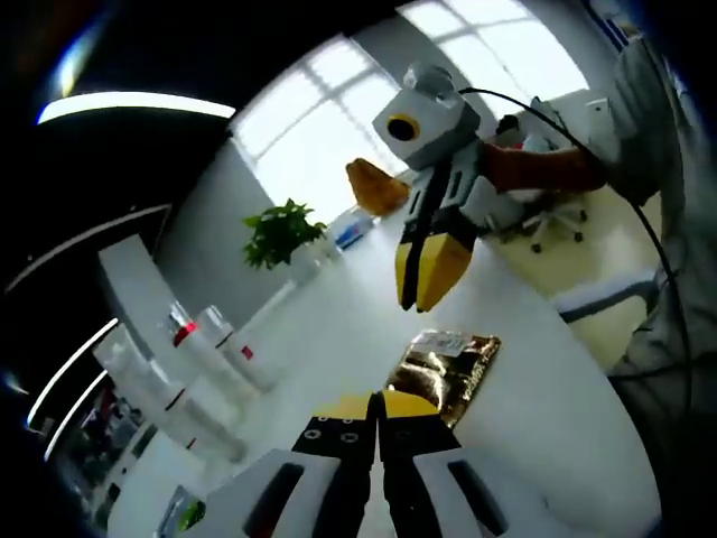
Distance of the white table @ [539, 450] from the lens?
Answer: 5.5 centimetres
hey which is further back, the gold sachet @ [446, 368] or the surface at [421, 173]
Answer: the surface at [421, 173]
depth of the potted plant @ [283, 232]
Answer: 89.6 centimetres
